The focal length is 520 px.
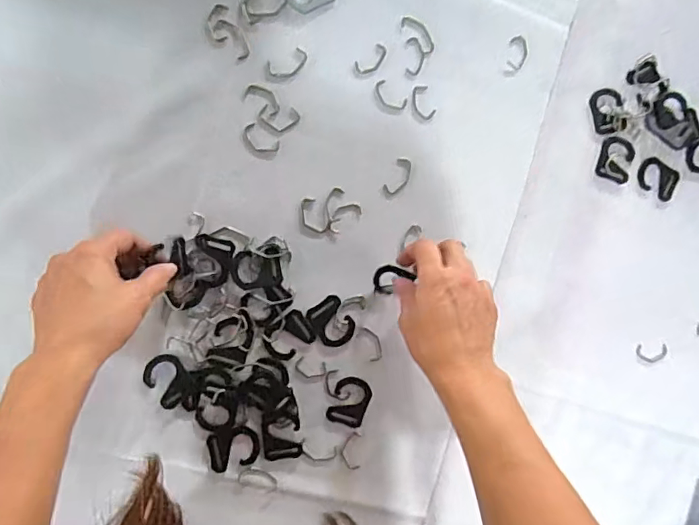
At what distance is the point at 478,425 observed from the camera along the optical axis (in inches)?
13.29

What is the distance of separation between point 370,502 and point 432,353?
19.3 centimetres

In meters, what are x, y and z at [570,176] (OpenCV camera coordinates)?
(0.217, -0.084, 0.524)

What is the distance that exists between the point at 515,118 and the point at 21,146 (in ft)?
1.46

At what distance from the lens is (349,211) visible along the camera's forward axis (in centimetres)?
47.6

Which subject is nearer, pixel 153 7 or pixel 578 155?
pixel 153 7

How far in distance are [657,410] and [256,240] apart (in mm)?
439

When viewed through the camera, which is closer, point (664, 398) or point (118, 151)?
point (118, 151)

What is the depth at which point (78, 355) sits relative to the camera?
29.7cm

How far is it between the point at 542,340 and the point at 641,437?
147 millimetres

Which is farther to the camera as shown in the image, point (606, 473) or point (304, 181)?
point (606, 473)

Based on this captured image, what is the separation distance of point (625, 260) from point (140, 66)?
19.54 inches

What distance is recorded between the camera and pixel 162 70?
1.449 feet

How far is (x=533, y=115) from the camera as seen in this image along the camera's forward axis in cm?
51.5

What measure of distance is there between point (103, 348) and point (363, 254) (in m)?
0.24

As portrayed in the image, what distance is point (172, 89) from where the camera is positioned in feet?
1.45

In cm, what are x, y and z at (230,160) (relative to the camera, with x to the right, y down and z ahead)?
(-10.4, -8.9, 45.1)

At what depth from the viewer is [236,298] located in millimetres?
452

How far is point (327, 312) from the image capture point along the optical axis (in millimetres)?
472

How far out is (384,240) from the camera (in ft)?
1.59

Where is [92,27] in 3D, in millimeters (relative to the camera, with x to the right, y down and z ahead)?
(-218, -199, 431)
